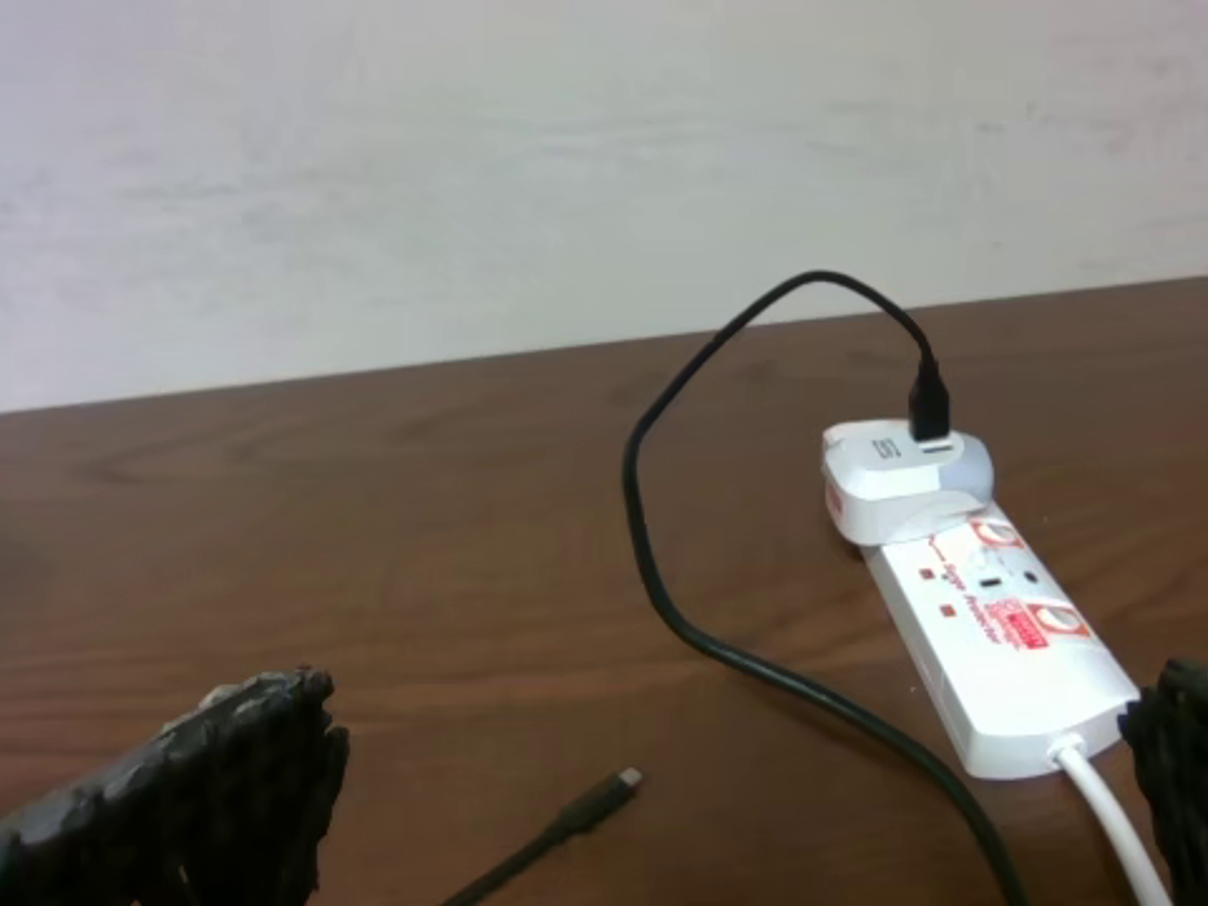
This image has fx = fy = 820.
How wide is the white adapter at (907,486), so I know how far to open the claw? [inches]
I'd estimate 2.8 in.
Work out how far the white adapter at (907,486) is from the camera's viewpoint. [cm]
It's about 34.0 cm away.
